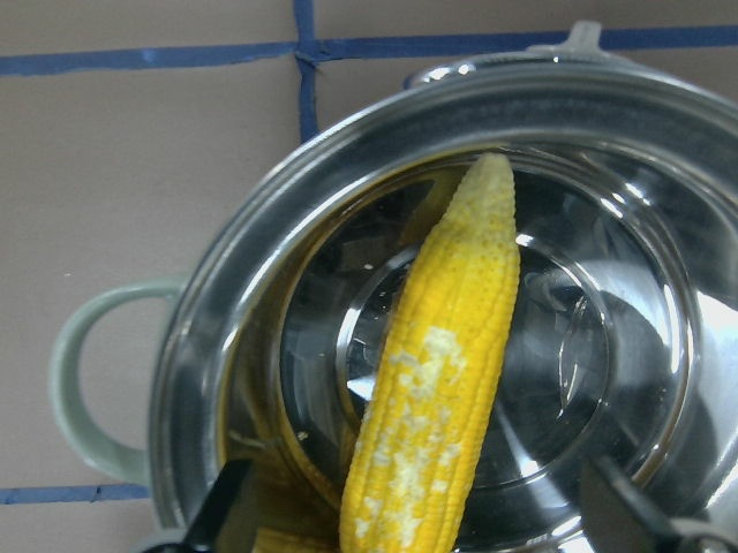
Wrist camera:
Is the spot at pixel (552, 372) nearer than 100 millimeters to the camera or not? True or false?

false

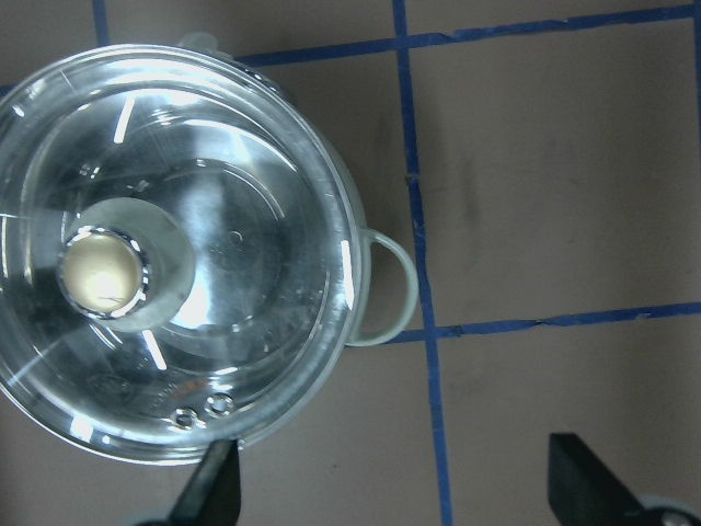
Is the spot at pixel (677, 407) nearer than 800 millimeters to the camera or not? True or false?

true

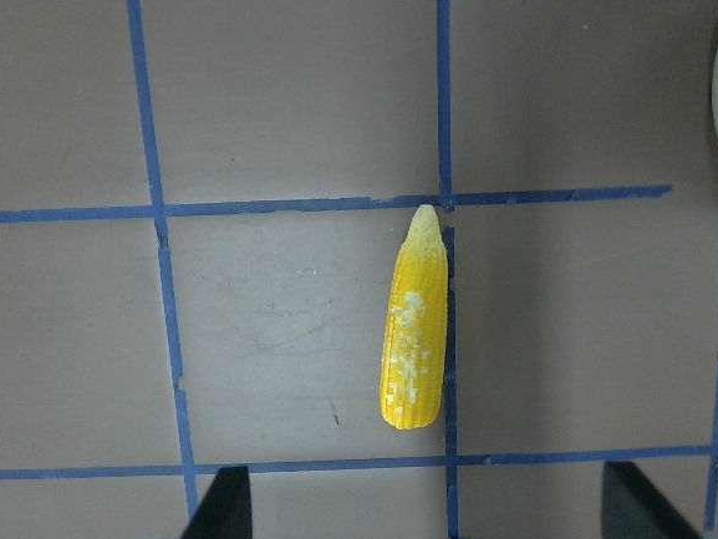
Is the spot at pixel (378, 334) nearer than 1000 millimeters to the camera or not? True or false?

true

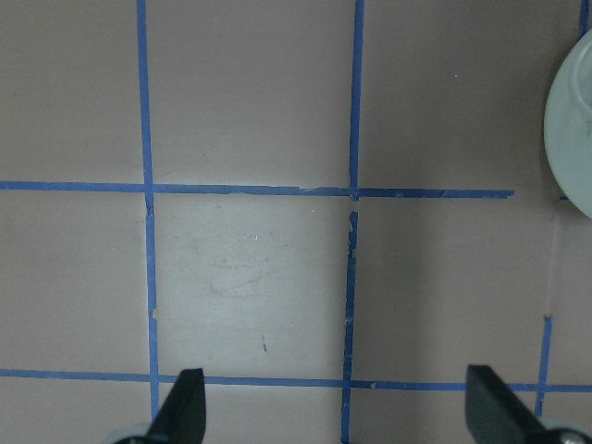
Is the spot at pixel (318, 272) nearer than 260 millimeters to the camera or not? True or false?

false

